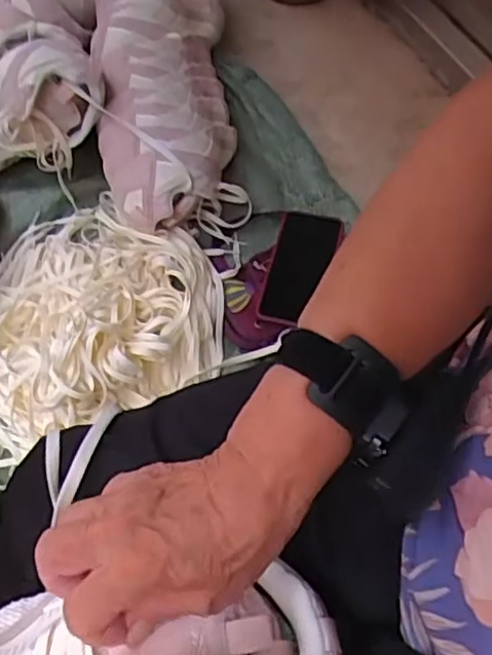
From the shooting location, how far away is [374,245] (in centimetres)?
28.7

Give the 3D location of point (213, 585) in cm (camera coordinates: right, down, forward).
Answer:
(-1.4, 11.3, 29.0)

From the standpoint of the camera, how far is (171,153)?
79.6 centimetres

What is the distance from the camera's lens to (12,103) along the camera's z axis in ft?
2.559

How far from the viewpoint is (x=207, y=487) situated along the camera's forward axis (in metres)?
0.304

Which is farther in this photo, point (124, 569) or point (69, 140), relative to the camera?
point (69, 140)

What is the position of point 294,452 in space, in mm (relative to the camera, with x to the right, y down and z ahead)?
(21, 55, 293)

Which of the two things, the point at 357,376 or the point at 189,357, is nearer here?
the point at 357,376

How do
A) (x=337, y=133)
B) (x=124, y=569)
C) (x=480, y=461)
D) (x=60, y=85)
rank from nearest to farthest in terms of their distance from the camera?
(x=124, y=569) < (x=480, y=461) < (x=60, y=85) < (x=337, y=133)

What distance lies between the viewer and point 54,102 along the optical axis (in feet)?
2.648

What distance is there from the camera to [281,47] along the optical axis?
1070mm

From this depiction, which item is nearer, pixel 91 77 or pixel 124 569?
pixel 124 569

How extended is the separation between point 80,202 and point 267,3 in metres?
0.533

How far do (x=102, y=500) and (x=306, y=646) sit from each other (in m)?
0.127

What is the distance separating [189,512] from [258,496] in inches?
1.26

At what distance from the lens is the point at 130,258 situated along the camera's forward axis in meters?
0.832

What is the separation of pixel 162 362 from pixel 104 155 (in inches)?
11.64

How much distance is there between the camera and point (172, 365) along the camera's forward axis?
789mm

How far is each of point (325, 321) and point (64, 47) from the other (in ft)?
2.159

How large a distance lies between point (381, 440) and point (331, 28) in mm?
965

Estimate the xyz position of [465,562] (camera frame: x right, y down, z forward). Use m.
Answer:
(0.101, 0.108, 0.309)

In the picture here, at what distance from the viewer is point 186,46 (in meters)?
0.915

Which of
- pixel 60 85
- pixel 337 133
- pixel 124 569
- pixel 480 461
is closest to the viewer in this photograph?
pixel 124 569
